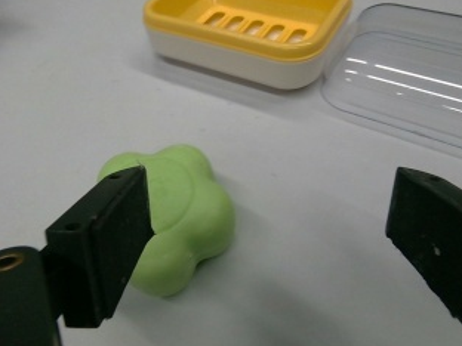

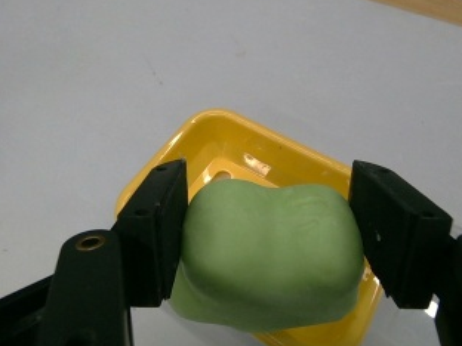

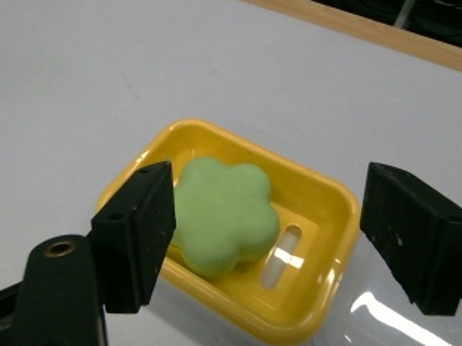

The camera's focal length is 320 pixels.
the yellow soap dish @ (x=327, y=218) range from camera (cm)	19
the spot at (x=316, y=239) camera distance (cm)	19
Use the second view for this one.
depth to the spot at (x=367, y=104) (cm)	23
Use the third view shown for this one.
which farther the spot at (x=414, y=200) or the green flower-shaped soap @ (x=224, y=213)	green flower-shaped soap @ (x=224, y=213)
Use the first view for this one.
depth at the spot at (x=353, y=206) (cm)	16
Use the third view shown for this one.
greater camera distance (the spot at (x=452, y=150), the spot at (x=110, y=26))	spot at (x=110, y=26)
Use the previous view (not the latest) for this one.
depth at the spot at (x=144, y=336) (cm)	17
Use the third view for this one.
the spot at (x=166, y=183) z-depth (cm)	10
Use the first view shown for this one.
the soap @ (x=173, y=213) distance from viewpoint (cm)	12
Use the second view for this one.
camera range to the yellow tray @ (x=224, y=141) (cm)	20
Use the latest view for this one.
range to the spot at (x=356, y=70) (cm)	29
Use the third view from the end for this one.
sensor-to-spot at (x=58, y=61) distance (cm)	26
